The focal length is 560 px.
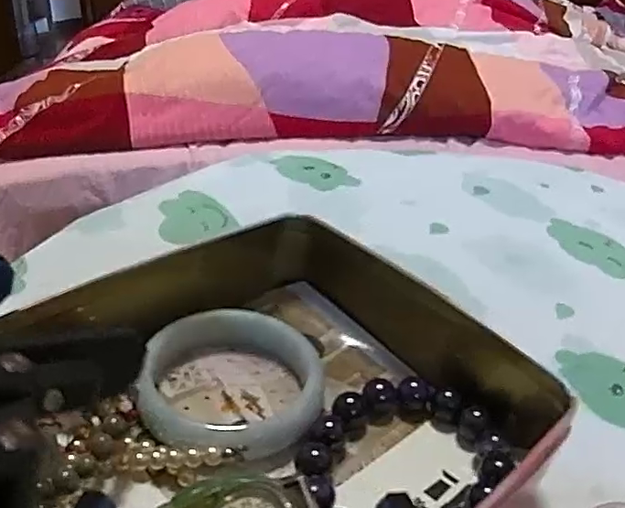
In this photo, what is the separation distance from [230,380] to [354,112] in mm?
672

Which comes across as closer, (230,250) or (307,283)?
(230,250)

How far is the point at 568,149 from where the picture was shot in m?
0.890

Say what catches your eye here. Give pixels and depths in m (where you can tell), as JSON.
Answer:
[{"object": "dark purple bead bracelet", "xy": [401, 393]}, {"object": "open metal tin", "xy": [438, 313], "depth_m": 0.208}, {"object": "pale jade bangle", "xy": [228, 427]}]

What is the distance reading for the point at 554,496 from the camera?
0.182 meters

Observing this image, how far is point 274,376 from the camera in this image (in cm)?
22.3

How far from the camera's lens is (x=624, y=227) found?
1.136 feet

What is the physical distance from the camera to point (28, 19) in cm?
364.3

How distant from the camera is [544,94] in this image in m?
0.914

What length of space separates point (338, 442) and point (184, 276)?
0.091 metres

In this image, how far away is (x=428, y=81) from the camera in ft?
2.799

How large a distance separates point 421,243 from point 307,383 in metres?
0.141

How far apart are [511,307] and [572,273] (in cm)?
5.7

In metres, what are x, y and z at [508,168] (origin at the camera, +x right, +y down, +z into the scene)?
(0.149, -0.069, 0.407)

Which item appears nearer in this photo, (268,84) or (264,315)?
(264,315)

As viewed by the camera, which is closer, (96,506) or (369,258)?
(96,506)

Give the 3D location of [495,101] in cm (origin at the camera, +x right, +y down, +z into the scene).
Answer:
(30.3, -25.9, 87.2)

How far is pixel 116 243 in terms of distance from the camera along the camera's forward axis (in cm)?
29.7
